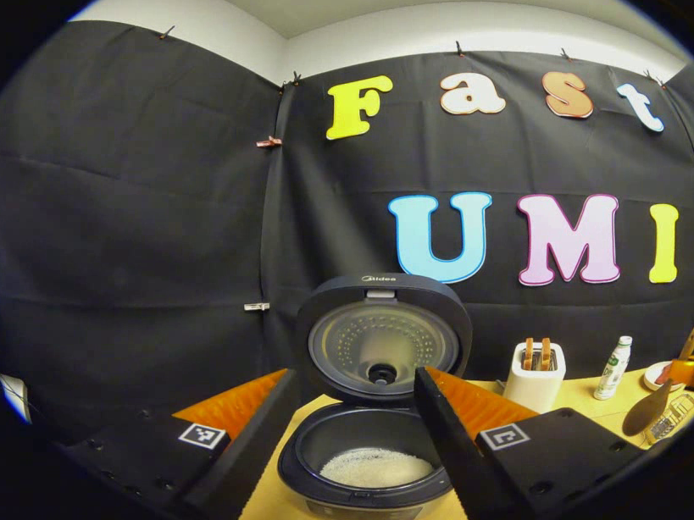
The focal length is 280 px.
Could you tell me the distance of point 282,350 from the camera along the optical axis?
104.8cm

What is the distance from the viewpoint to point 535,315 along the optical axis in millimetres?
666

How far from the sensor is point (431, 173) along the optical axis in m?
0.81

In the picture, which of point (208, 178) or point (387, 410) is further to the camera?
point (208, 178)

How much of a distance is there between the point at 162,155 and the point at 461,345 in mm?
944

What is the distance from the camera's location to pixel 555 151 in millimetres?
609

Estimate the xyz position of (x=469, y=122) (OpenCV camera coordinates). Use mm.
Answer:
(413, -529, 742)

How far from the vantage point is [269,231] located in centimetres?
104.6

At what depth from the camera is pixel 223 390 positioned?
2.700ft

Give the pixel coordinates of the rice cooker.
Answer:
[372, 480]

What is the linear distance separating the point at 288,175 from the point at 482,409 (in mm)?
1117

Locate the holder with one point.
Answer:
[682,373]

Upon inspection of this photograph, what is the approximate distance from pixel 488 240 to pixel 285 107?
43.54 inches

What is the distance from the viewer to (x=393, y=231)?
87.6 centimetres

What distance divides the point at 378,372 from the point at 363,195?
27.84 inches

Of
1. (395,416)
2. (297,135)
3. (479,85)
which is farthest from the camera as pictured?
(297,135)

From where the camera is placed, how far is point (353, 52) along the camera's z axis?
95.2 cm

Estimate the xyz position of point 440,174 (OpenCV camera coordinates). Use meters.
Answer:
(0.301, -0.312, 0.799)

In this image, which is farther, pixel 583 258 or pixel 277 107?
pixel 277 107
